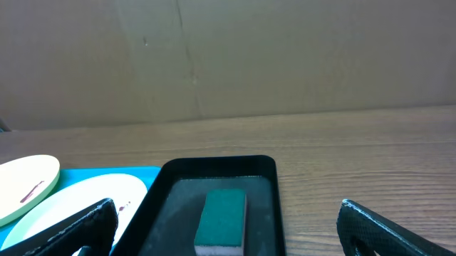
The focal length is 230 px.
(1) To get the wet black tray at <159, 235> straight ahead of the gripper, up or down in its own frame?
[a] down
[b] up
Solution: a
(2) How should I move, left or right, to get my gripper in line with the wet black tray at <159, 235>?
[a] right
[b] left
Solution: b
